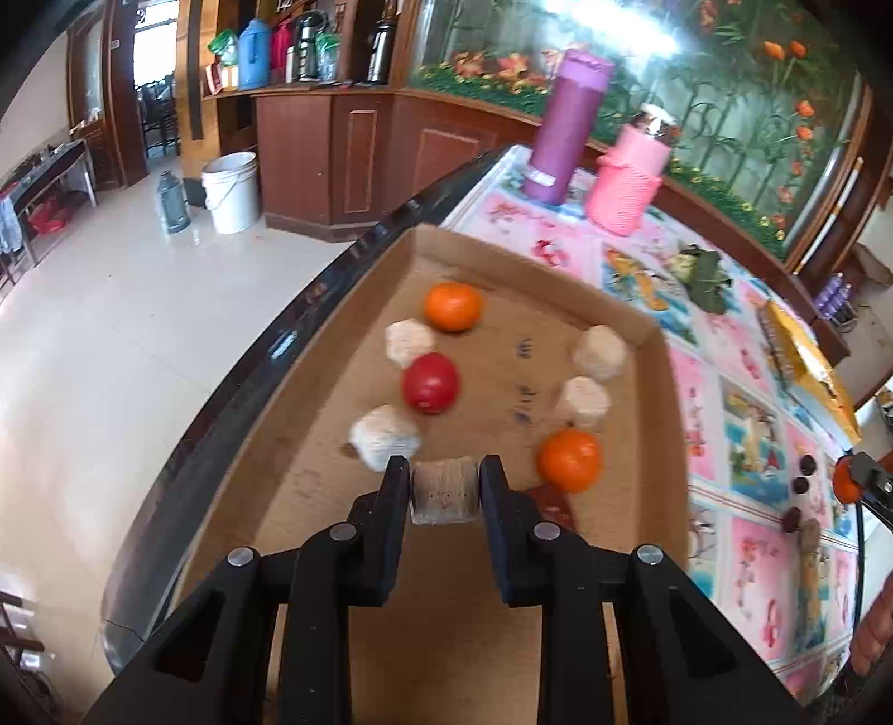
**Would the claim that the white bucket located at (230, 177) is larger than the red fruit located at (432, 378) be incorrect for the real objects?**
no

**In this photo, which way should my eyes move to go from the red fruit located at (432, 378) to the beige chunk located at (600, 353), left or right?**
right

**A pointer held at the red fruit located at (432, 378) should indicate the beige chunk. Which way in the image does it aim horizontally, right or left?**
right

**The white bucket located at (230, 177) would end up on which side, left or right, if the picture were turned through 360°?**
left

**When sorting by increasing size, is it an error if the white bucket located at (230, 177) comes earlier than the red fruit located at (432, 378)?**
yes

